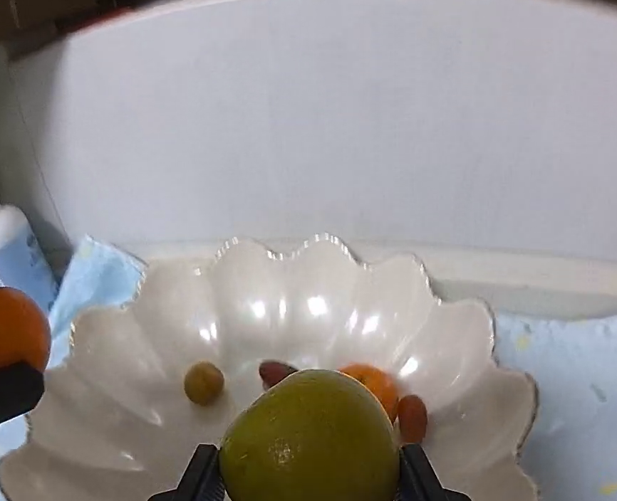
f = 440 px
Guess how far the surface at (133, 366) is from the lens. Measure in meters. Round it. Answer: ~0.28 m
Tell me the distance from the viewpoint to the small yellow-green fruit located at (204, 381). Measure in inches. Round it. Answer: ~11 in
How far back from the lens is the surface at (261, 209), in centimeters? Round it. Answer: ~32 cm
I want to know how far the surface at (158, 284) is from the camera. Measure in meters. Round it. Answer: ~0.30 m
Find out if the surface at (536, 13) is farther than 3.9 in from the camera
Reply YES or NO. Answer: YES
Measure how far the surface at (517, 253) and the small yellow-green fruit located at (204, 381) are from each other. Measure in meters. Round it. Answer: ~0.24 m
